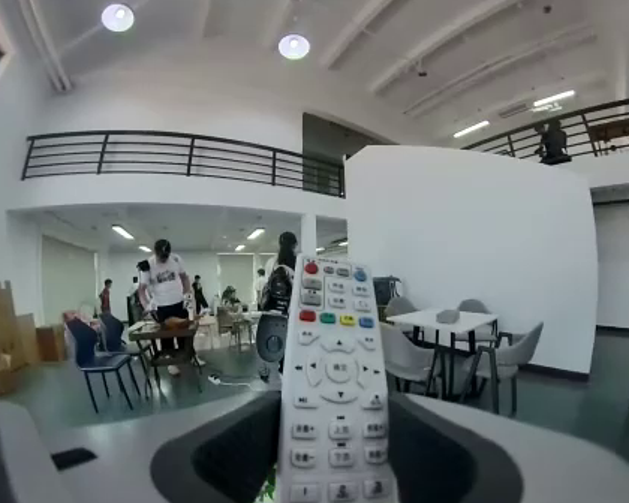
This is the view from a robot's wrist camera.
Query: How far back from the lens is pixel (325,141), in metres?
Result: Approx. 6.669 m
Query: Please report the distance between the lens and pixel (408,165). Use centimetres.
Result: Approx. 355.4 cm
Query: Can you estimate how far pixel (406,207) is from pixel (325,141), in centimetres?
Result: Approx. 423.6 cm
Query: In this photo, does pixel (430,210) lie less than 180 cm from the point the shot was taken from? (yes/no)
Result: No
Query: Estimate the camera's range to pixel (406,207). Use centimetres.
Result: Approx. 354.9 cm
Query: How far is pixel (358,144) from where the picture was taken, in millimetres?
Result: Approx. 7229 mm
